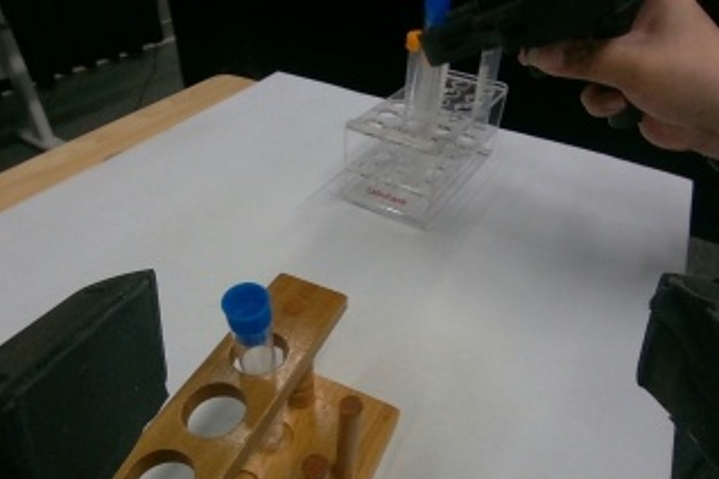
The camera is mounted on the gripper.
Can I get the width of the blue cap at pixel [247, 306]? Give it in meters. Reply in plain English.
The true width of the blue cap at pixel [247, 306] is 0.016 meters.

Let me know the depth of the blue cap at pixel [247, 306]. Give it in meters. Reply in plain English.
The distance between the lens and the blue cap at pixel [247, 306] is 0.168 meters.

